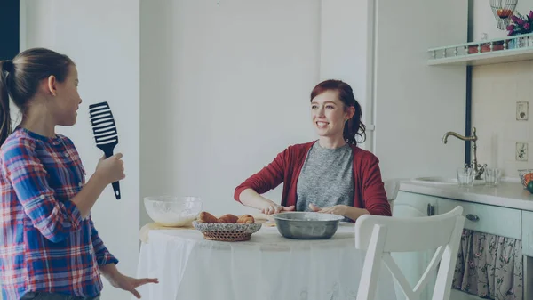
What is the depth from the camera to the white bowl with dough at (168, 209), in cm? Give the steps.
Edge pixels: (144, 206), (201, 207)
Actual size across the view ≈ 18.9 cm
Size in the image = sqrt((201 - 144)^2 + (207 - 206)^2) = 57 px
Focal length ≈ 630 px
Depth = focal length * actual size / size in the image = 630 * 18.9 / 57 = 208.9 cm
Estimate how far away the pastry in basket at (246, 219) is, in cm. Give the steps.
Edge pixels: (237, 220), (254, 220)
Actual size across the view ≈ 5.5 cm
Size in the image = 254 - 237 = 17 px
Depth = focal length * actual size / size in the image = 630 * 5.5 / 17 = 203.8 cm
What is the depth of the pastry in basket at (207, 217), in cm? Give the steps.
Edge pixels: (198, 217), (218, 219)
Actual size across the view ≈ 6.1 cm
Size in the image = sqrt((218 - 198)^2 + (219 - 217)^2) = 20 px
Depth = focal length * actual size / size in the image = 630 * 6.1 / 20 = 192.2 cm
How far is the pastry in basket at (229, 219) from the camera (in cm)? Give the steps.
Edge pixels: (218, 218), (238, 218)
Actual size across the view ≈ 6.1 cm
Size in the image = 238 - 218 = 20 px
Depth = focal length * actual size / size in the image = 630 * 6.1 / 20 = 192.2 cm
